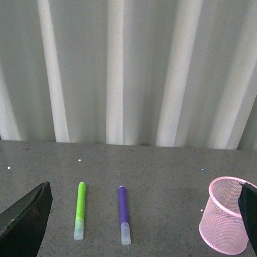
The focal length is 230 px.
> Looking at the gripper, is the cup at (222, 216) off to its left or its right?
right
> Need the vertical delta between the gripper's pointing axis and the purple pen at (123, 214) in tool coordinates. Report lengths in millimetres. Digits only. Count down as positive.
265
> What's the forward offset of the purple pen at (123, 214) from the fingertips along the tool axis? Report lengths in millimetres. Digits only.
235
